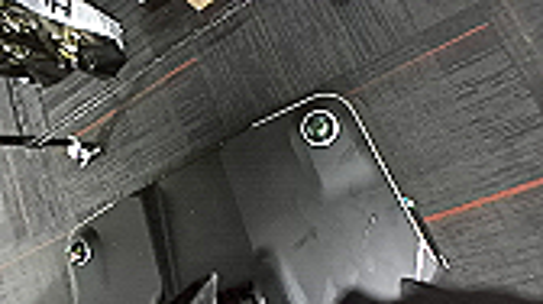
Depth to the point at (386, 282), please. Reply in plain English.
Looks like 367 millimeters.
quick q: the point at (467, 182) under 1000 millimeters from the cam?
yes
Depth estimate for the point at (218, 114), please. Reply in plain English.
It's roughly 783 millimeters from the lens.
